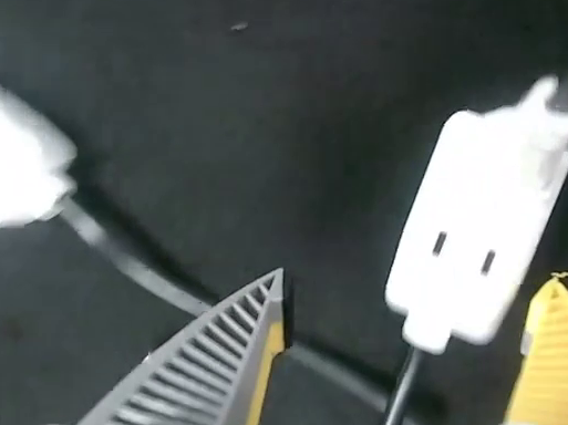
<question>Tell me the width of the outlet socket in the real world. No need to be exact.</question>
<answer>1 inch</answer>
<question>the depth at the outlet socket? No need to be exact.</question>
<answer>4 inches</answer>
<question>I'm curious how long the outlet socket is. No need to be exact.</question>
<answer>3 inches</answer>
